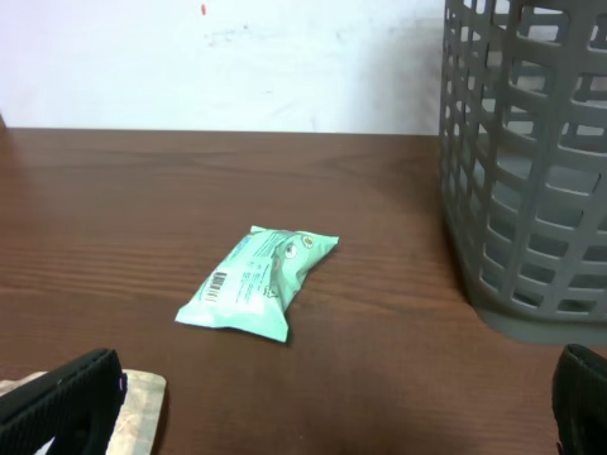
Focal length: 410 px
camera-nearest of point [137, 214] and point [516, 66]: point [516, 66]
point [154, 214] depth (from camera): 0.453 meters
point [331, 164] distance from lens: 0.532 meters
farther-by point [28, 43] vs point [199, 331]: 0.276 meters
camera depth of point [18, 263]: 0.391 meters
